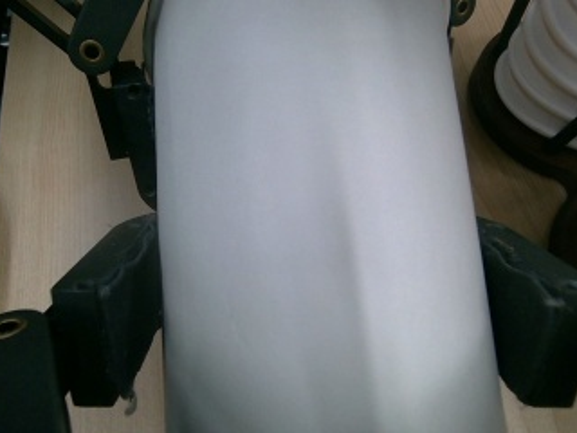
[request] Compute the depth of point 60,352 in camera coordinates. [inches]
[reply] 2.6 in.
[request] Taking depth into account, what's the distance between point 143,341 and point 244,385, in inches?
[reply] 1.0 in or so.
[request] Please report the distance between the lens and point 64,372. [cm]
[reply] Looks like 6.6 cm.
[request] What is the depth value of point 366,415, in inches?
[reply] Roughly 2.5 in from the viewpoint.
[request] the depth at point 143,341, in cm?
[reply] I'd estimate 7.9 cm.
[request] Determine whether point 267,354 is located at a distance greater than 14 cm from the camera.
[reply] no
